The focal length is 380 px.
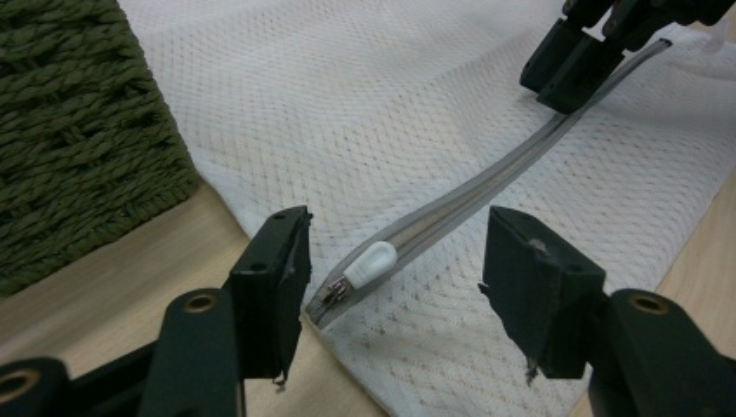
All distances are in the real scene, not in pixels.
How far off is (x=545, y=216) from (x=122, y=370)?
0.570 ft

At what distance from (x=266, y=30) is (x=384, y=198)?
0.177 m

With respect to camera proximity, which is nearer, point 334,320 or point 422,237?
point 334,320

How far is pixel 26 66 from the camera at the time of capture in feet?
0.349

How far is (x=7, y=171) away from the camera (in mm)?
116

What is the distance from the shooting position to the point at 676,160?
0.689 feet

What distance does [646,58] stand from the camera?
283 millimetres

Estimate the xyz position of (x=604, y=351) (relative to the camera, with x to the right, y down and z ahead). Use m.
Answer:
(0.041, 0.025, 0.065)

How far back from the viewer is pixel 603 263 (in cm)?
16.3

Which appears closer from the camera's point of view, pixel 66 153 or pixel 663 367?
pixel 663 367

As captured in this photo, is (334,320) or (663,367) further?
(334,320)

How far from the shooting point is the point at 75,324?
13.3 cm

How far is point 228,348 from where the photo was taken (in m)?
0.056

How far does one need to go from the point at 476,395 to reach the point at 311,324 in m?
0.062

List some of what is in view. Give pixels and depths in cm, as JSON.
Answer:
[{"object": "woven basket wall", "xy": [78, 131], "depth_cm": 12.5}]

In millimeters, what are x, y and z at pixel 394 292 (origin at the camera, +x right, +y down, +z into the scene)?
(10, 32, 146)

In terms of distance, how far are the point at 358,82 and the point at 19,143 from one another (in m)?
0.168

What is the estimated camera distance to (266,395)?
12.2 centimetres
